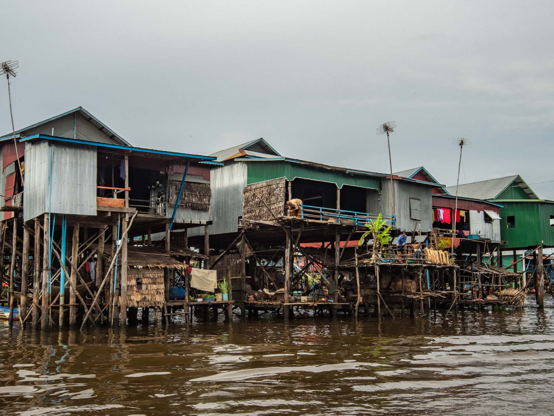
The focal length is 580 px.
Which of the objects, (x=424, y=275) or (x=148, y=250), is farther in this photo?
(x=424, y=275)

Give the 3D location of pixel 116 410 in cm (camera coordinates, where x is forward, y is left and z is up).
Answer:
(751, 209, -263)

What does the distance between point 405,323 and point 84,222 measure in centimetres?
1264

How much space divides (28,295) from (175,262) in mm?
5348

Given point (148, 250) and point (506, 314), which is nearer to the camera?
point (148, 250)

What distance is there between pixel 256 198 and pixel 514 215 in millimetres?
20602

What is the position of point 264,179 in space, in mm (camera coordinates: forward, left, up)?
(26320, 572, 1281)

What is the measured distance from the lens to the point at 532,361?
12062mm

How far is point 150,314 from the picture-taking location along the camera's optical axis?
28855mm

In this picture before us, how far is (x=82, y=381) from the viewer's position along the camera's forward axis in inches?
373

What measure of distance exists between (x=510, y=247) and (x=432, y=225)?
8.53m

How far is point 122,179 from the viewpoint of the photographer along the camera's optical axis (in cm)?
2243

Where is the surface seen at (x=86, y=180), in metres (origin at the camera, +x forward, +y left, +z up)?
(19.96, 6.54, 0.92)

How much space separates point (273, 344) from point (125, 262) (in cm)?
735

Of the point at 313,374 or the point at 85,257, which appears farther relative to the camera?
the point at 85,257

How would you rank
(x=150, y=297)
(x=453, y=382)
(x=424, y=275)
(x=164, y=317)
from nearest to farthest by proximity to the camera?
(x=453, y=382)
(x=150, y=297)
(x=164, y=317)
(x=424, y=275)

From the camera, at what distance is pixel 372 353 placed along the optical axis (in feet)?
43.2

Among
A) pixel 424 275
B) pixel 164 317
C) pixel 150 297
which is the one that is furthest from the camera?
pixel 424 275

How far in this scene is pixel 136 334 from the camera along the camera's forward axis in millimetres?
17667

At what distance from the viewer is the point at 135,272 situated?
20.7m

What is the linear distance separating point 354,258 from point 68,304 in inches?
549

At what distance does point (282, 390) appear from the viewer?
8832 mm

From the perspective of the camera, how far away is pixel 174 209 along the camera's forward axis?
23172mm
